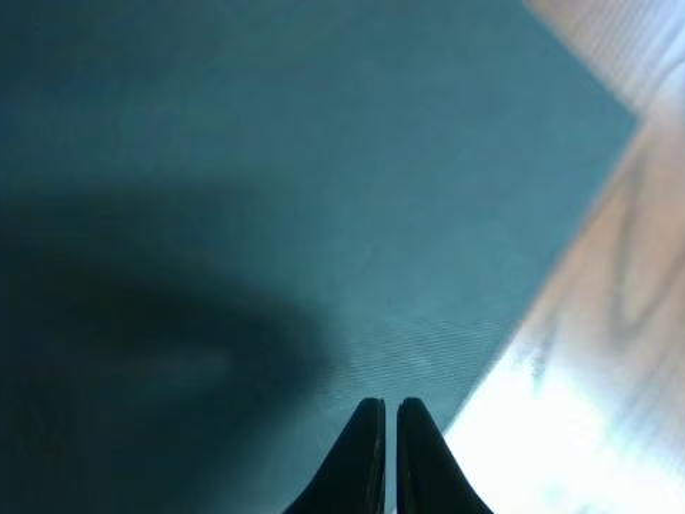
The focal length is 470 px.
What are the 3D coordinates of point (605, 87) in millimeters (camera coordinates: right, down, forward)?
(153, -98, 254)

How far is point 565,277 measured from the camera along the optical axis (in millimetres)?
242

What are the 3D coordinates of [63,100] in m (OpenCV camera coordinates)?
(-0.064, -0.036, 0.113)

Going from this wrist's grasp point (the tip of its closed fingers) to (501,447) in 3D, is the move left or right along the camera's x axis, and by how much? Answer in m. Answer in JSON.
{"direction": "right", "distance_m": 0.073}

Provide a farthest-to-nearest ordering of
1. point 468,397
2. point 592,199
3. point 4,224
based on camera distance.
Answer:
point 592,199
point 468,397
point 4,224

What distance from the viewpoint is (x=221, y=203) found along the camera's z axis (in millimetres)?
117

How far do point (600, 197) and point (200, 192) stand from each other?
0.23 metres

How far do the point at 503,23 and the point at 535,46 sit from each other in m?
0.02

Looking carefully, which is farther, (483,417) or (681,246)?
(681,246)

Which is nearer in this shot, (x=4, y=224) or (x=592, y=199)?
(x=4, y=224)

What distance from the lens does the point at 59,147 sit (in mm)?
112

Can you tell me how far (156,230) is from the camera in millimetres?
114

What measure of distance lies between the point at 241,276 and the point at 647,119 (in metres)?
0.27

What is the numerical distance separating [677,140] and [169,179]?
294 millimetres

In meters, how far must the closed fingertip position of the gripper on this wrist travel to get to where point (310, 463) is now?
0.04

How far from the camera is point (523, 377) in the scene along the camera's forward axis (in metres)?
0.23

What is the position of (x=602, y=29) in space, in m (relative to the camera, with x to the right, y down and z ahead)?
(0.152, -0.133, 0.255)

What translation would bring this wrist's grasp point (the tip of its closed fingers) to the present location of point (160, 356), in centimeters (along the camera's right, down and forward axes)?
(-5.1, -1.1, 1.8)

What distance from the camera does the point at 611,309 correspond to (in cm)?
24.8

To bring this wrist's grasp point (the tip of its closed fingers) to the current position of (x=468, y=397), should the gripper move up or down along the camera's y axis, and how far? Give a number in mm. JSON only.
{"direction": "down", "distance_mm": 36}

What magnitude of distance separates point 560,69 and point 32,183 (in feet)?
0.82

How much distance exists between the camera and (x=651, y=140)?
0.26 m

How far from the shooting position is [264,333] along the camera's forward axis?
0.12 meters

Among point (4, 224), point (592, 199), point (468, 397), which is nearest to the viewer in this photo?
point (4, 224)

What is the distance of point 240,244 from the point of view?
0.12 meters

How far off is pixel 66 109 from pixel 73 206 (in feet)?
0.07
